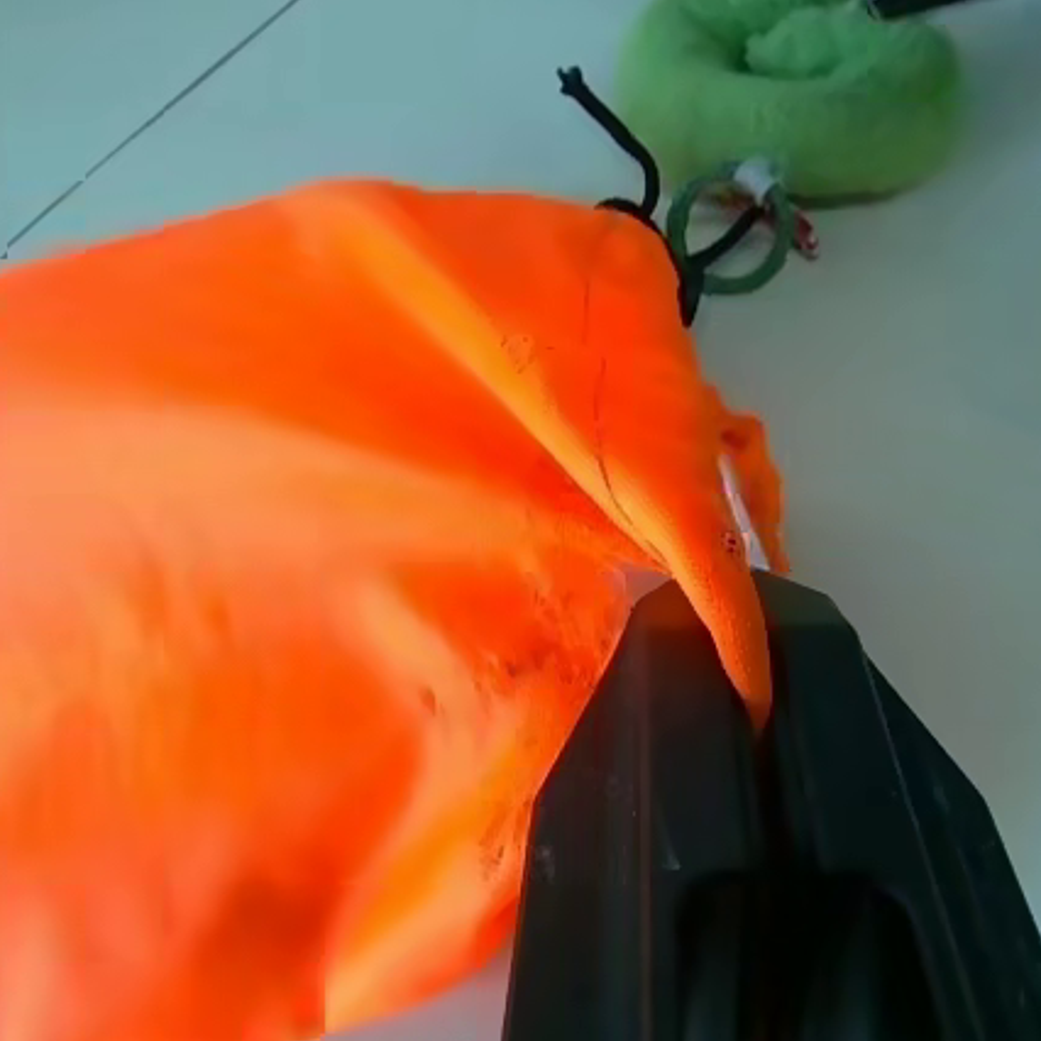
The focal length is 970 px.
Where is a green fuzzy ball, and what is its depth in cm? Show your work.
Location: (756, 57)
Endpoints: (619, 74), (959, 74)
Apparent span = 959 - 619 = 340 px
Physical span: about 7.0 cm
Distance from the camera = focal length * physical span / apparent span = 970 * 7.0 / 340 = 20.0 cm
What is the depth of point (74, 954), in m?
0.13
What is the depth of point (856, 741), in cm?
6.8
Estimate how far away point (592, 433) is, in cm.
8.8
